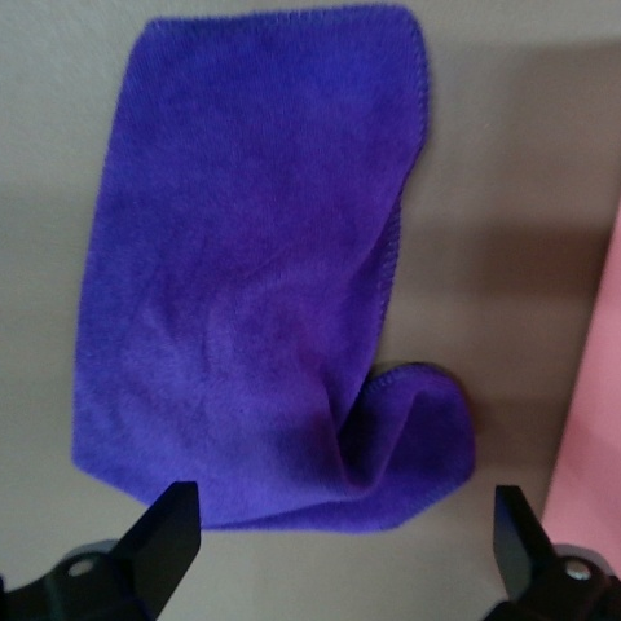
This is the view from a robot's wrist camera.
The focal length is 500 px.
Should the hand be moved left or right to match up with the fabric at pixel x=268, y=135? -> left
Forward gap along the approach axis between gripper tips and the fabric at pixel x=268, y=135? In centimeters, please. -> 4.1 cm
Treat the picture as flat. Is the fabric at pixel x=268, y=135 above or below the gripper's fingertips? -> above
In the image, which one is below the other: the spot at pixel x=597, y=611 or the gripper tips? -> the spot at pixel x=597, y=611
